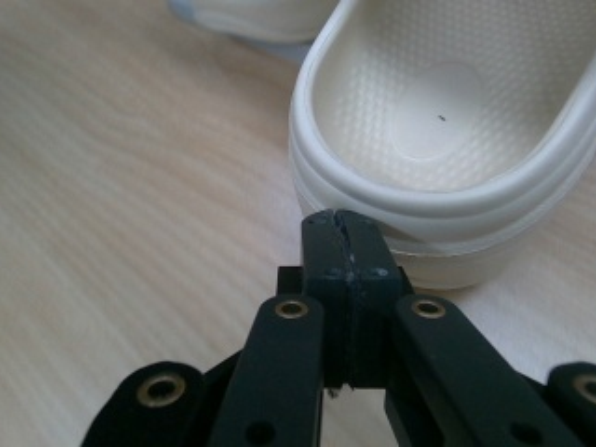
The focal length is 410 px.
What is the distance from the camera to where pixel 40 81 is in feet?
0.756

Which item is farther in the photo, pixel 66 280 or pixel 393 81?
pixel 66 280

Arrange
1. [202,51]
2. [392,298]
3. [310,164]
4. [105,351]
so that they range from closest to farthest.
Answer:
[392,298] < [310,164] < [105,351] < [202,51]

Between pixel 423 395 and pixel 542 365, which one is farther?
pixel 542 365

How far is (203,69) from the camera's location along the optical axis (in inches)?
8.28

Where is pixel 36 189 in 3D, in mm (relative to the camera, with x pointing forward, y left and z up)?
(199, 128, 17)

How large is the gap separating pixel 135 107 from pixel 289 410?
0.645 ft

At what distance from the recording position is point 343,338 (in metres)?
0.080

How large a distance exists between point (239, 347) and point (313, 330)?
0.091m

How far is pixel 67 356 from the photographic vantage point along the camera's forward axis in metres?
0.160

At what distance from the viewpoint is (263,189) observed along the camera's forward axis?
6.89 inches

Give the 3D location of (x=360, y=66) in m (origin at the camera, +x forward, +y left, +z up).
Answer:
(0.129, -0.020, 0.050)

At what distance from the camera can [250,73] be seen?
20.3cm

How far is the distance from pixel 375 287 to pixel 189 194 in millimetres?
125

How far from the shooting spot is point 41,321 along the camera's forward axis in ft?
0.555

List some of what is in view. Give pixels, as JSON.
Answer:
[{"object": "protruding cream slipper", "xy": [449, 112]}]

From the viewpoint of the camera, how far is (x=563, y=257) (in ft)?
0.465

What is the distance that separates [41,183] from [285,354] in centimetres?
19.0
